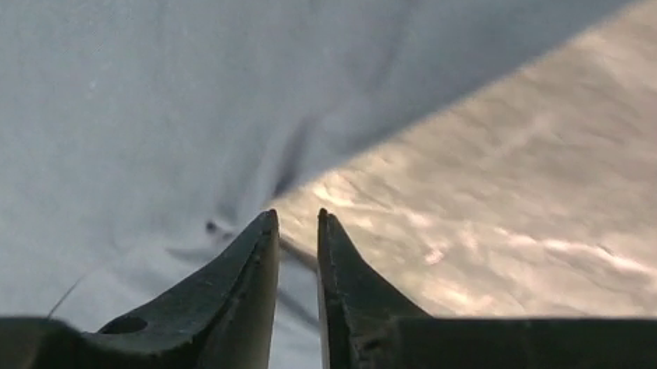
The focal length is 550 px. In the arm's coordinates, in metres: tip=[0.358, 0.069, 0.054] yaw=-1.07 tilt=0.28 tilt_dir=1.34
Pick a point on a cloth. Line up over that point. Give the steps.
Cloth: at (132, 27)
Spot straight below the gripper: (326, 136)
Error right in the image: about -0.061 m
Error up in the image: about 0.033 m
Image right, in the arm's axes = (cos(yaw), sin(yaw)) = (cos(-1.07), sin(-1.07)) = (0.480, -0.877)
Image up, in the arm's axes = (-sin(yaw), cos(yaw)) = (0.877, 0.480)
Move = error right * image right + error up * image up = -0.061 * (0.480, -0.877) + 0.033 * (0.877, 0.480) = (0.000, 0.069) m
New position = tip + move = (0.358, 0.069) + (0.000, 0.069) = (0.358, 0.138) m
Length of the move = sqrt(0.000^2 + 0.069^2) = 0.069 m
Lined up to begin with (within 0.02 m)? 0.069 >= 0.02, so no
